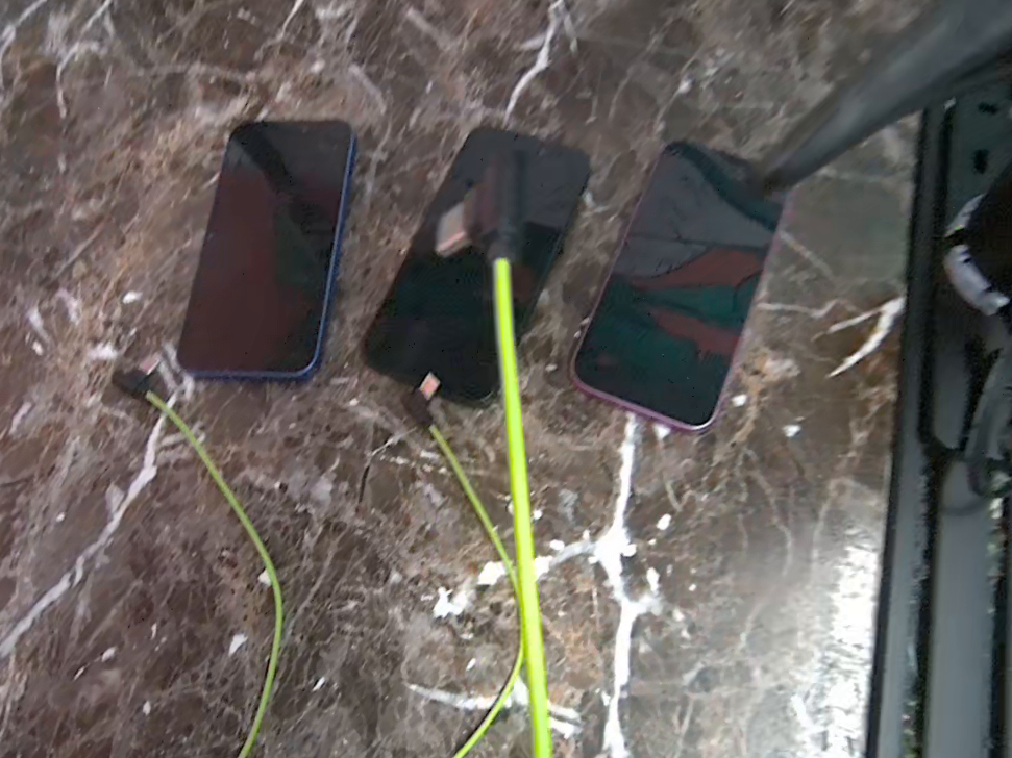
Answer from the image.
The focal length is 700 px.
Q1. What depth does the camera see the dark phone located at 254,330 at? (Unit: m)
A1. 0.344

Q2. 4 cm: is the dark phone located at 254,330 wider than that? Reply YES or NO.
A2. YES

